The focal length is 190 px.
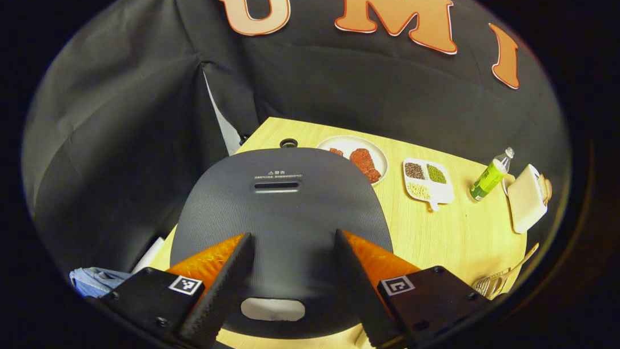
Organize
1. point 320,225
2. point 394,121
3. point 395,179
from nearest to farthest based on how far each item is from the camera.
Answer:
point 320,225, point 395,179, point 394,121

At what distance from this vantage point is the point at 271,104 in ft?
2.324

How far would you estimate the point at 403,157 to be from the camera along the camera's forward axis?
1.592 feet

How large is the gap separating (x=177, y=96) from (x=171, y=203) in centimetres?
59.6

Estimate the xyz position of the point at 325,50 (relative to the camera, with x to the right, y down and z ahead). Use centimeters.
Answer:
(5.8, -41.2, 42.2)

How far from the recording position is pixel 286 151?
0.220m

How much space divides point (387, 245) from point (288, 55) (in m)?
0.633

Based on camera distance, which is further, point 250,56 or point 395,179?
point 250,56

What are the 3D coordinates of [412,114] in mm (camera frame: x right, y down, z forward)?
(333, -209, 490)

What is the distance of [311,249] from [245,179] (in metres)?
0.107

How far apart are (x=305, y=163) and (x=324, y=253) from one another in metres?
0.112

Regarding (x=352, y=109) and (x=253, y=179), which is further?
(x=352, y=109)

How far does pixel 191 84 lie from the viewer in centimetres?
60.4

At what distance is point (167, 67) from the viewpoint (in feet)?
1.436

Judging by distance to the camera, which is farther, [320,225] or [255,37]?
[255,37]

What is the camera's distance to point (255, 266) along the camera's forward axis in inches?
5.06

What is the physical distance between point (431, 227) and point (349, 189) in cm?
28.4

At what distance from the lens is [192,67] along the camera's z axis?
1.812ft

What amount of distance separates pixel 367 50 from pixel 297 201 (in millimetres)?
493

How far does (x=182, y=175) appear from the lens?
0.757 m

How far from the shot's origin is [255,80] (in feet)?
2.168

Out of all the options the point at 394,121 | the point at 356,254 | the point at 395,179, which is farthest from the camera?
the point at 394,121

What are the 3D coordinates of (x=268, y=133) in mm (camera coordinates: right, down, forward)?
(-138, -159, 591)
